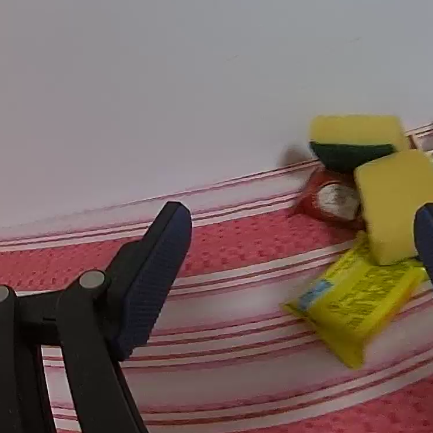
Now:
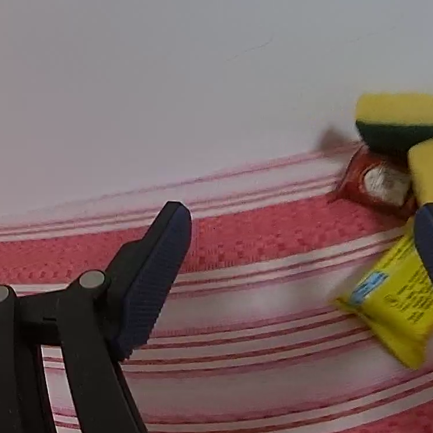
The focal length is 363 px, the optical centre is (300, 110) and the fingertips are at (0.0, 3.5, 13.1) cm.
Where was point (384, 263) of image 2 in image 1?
[330, 273]
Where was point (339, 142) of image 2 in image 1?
[300, 160]
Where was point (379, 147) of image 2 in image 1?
[333, 166]
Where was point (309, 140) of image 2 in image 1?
[273, 158]
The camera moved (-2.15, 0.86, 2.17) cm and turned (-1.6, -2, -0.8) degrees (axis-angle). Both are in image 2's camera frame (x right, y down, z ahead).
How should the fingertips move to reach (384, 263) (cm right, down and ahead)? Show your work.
Match in image 1: (330, 273)
Lens distortion: too large to triangulate
Depth by eye ≈ 18.1 cm
Right of the camera ≈ 4.6 cm
Down from the camera ≈ 8.3 cm
Offset = (right, down, depth) - fingertips = (4.6, 8.3, 18.1) - (0.0, 3.5, 13.1) = (4.6, 4.8, 5.0) cm
Between the fingers? no
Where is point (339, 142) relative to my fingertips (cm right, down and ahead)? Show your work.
Match in image 1: (300, 160)
Lens distortion: small
Without the rotation = (300, 160) rotated by (1.6, 2, 0.8) degrees = (312, 150)
Parallax in x = 312 - 339 = -27 px
Pixels from centre = 312 - 300 = 12 px
Depth = (focal length × move right - pixels from centre × move ahead) / parallax = (363 × (-2.15) - 12 × 2.17) / (-27) = (-780.45 - 26.04) / (-27) = -806.49 / (-27) = 29.9 cm
Right of the camera = (x - centre x) × depth / focal length = (339 - 300) × 29.9 / 363 = 3.2 cm
Down from the camera = (y - centre y) × depth / focal length = (142 - 110) × 29.9 / 363 = 2.6 cm
Offset = (right, down, depth) - fingertips = (3.2, 2.6, 29.9) - (0.0, 3.5, 13.1) = (3.2, -0.9, 16.8) cm
Between the fingers? no
